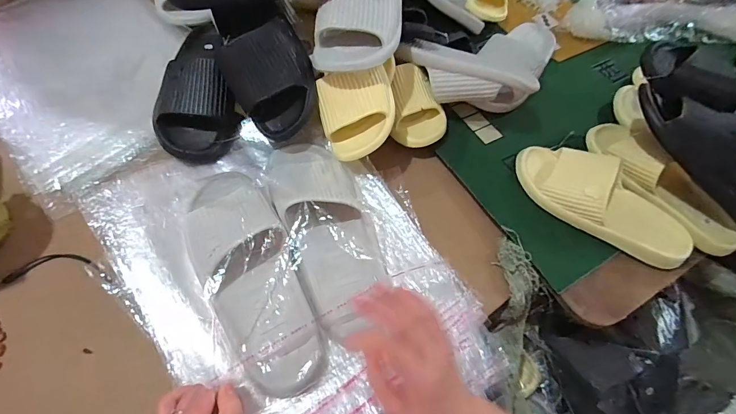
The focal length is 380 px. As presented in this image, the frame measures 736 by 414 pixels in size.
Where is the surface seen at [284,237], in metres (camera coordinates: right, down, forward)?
(-0.096, 0.035, 0.426)

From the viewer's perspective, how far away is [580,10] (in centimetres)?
78.4

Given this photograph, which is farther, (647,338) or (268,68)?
(647,338)

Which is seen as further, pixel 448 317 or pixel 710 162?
pixel 710 162

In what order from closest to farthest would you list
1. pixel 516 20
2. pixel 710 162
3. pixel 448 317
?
pixel 448 317 → pixel 710 162 → pixel 516 20

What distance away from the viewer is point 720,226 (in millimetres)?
575

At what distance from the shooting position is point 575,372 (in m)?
0.603

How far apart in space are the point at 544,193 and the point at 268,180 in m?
0.393

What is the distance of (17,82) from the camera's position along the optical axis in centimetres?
54.6

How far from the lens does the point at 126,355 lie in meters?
0.506

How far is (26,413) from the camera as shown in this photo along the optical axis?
396mm

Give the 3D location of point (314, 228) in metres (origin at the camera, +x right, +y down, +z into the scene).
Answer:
(-0.064, 0.025, 0.440)

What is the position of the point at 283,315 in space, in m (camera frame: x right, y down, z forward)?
(-0.094, 0.119, 0.410)

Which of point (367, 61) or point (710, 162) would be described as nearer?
point (367, 61)

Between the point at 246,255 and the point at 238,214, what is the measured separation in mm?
55

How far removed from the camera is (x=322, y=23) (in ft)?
1.644

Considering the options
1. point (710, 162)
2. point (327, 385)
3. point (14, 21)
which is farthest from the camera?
point (14, 21)

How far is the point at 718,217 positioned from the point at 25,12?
118.1 centimetres

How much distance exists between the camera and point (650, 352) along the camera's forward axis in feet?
1.977

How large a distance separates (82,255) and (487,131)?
613 millimetres

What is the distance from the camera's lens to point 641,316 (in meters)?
0.618

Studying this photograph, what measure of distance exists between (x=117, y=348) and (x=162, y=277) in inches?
6.38

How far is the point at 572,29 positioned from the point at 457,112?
14.49 inches
